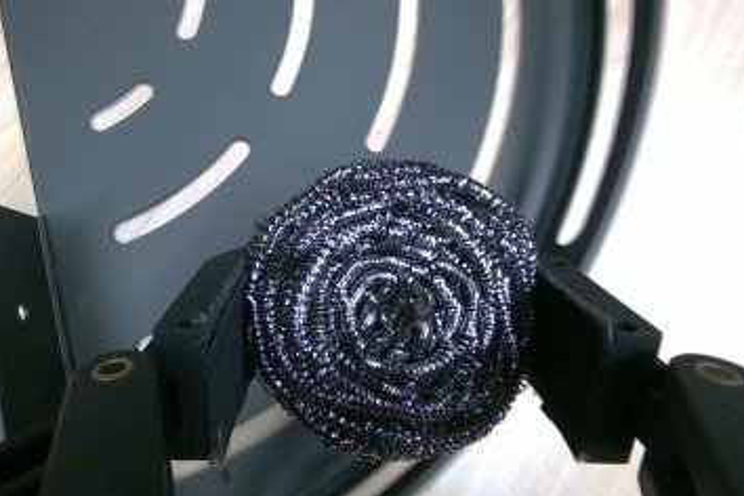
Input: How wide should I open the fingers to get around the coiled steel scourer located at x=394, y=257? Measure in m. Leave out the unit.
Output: 0.05
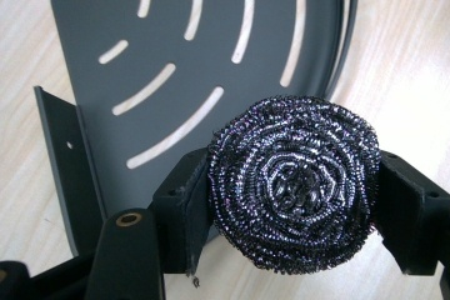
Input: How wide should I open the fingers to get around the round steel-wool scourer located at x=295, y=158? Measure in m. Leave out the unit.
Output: 0.05
